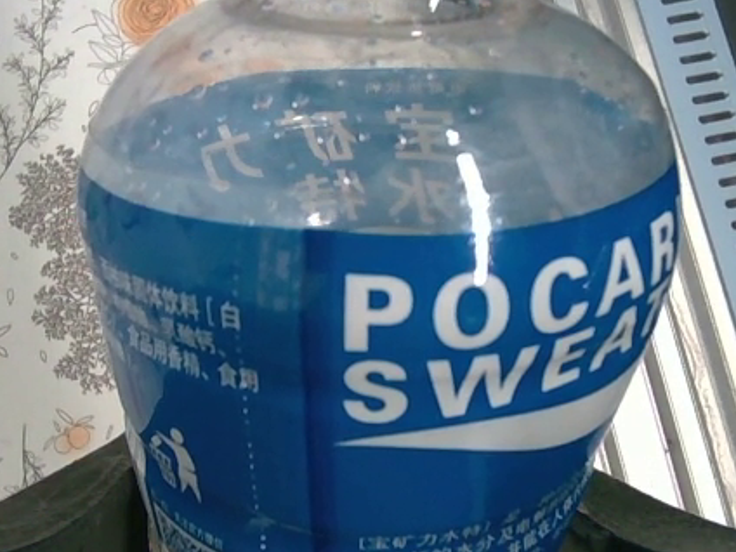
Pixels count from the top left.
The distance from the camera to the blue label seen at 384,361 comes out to 53 mm.
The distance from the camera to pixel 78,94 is 333 mm.
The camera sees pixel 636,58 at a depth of 357 mm.
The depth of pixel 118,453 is 99 mm.
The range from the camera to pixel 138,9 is 345 mm.
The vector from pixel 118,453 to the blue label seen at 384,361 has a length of 64 mm.
